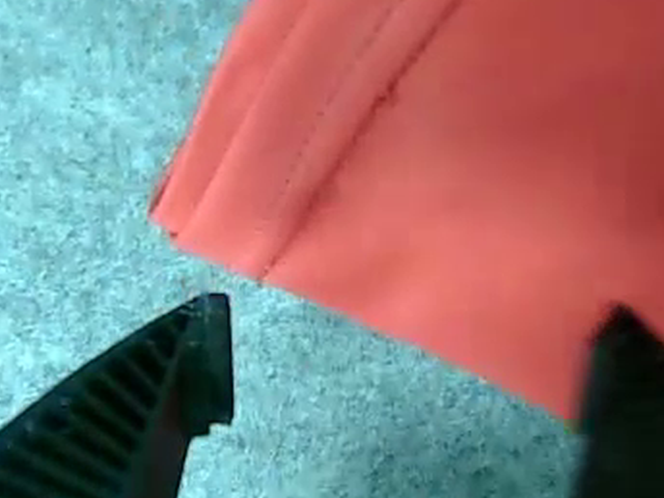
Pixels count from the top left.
**Question:** How far away from the viewer does point (636, 477) sit in centimeters? Tell me briefly.
**Answer:** Close to 9.8cm.

**Question:** How far away from the viewer does point (500, 298) sit in centimeters? Tell me briefly.
**Answer:** Close to 16.5cm.

**Question:** How far away from the viewer does point (126, 425) sit in centimeters? Tell me briefly.
**Answer:** Close to 10.2cm.

**Question:** How far away from the viewer does point (219, 373) sit in centimeters? Tell me briefly.
**Answer:** Close to 12.5cm.

**Question:** How far away from the viewer does point (553, 60) sit in centimeters? Tell me briefly.
**Answer:** Close to 14.4cm.

**Question:** How far away from the viewer does point (649, 377) sit in centimeters? Tell me briefly.
**Answer:** Close to 11.6cm.

**Question:** Quick one: depth of point (12, 224) in centimeters? Tell me briefly.
**Answer:** Looks like 16.0cm.

